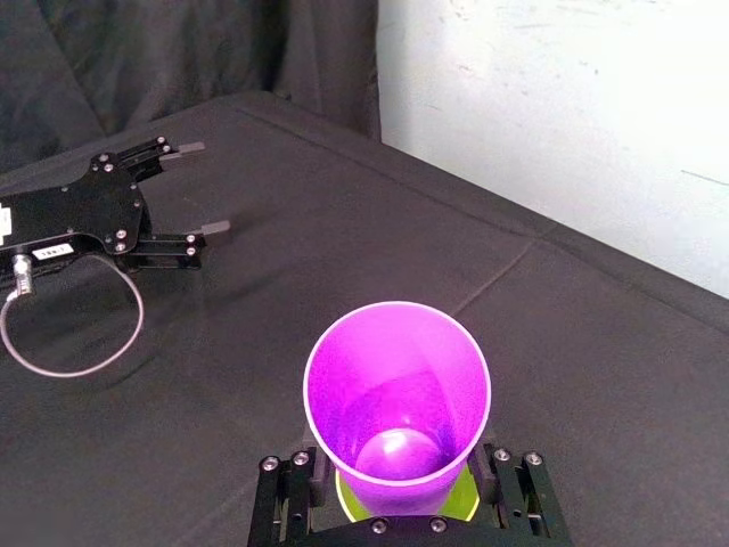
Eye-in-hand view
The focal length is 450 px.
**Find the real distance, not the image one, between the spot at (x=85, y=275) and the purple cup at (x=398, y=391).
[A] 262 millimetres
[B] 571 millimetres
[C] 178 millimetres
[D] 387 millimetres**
[D]

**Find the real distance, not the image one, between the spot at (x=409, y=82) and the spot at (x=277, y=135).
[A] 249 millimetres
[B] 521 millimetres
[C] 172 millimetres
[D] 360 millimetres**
[D]

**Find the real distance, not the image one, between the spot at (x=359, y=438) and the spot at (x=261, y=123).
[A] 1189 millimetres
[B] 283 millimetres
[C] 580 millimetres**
[C]

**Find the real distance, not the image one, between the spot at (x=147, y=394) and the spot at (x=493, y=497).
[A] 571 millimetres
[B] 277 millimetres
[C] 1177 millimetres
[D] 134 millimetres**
[B]

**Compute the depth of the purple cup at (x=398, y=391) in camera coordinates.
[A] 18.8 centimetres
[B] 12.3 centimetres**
[A]

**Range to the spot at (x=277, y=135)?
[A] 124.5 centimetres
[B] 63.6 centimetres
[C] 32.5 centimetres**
[B]

